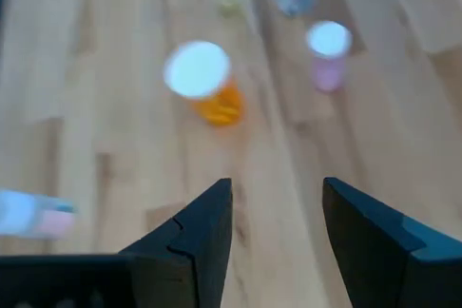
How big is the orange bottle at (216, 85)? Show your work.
Physical size ≈ 7.4 cm
Opposite edges: (176, 50), (242, 109)
Size in the image = √((242 - 176)² + (109 - 50)²) = 89 px
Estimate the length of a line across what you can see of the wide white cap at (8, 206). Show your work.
Physical size ≈ 3.2 cm
Opposite edges: (8, 190), (8, 234)
Size in the image = 234 - 190 = 44 px
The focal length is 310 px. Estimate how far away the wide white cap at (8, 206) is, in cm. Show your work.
Distance = focal length · physical size / size in the image = 310 · 3.2 / 44 = 22.5 cm
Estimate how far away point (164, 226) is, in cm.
7.0
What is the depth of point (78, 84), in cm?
32.8
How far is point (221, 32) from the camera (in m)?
0.311
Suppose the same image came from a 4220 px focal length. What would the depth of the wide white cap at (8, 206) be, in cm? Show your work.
Distance = focal length · physical size / size in the image = 4220 · 3.2 / 44 = 306.9 cm
